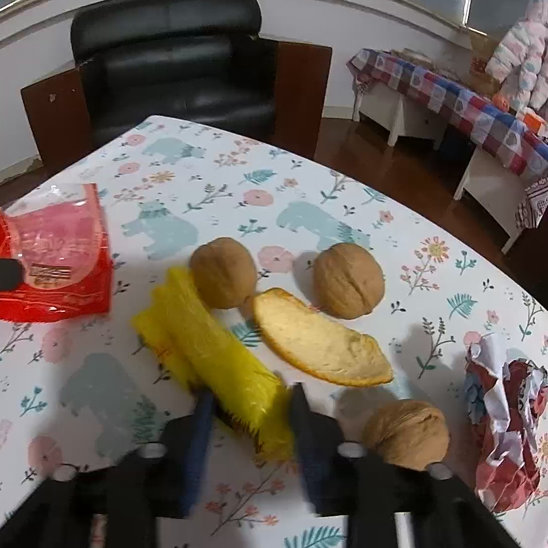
### Roughly how long would you say the orange peel near (314,342) is? Round it. Tell me briefly.
7 cm or so.

### In terms of depth, which comes first from the camera: the black armchair near (176,67) or the bear-print tablecloth near (161,229)? Tell me briefly.
Should be the bear-print tablecloth.

